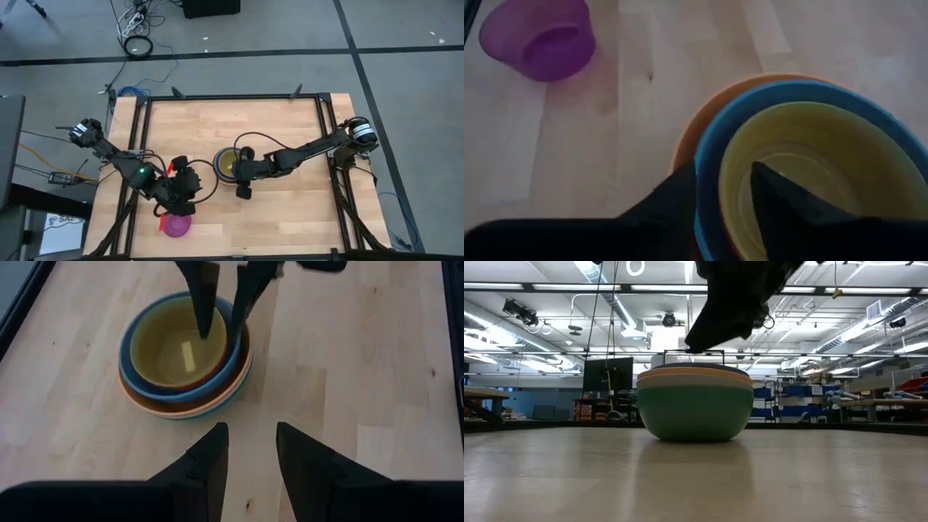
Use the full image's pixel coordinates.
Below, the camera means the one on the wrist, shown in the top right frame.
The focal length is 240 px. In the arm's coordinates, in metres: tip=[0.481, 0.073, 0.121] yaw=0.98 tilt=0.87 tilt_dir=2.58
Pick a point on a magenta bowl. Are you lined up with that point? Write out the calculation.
Magenta bowl: at (536, 37)
Spot straight below the gripper: (717, 189)
Error right in the picture ≈ -0.228 m
Error up in the picture ≈ 0.219 m
Picture right, in the arm's axes = (cos(yaw), sin(yaw)) = (cos(0.98), sin(0.98)) = (0.557, 0.830)
Picture up, in the arm's axes = (-sin(yaw), cos(yaw)) = (-0.830, 0.557)
Move = error right × picture right + error up × picture up = -0.228 × (0.557, 0.830) + 0.219 × (-0.830, 0.557) = (-0.309, -0.067) m
Goal = tip + move = (0.481, 0.073) + (-0.309, -0.067) = (0.172, 0.006) m
Length of the move = √((-0.309)² + (-0.067)²) = 0.316 m
Lined up (within 0.02 m)? 0.316 ≥ 0.02, so no
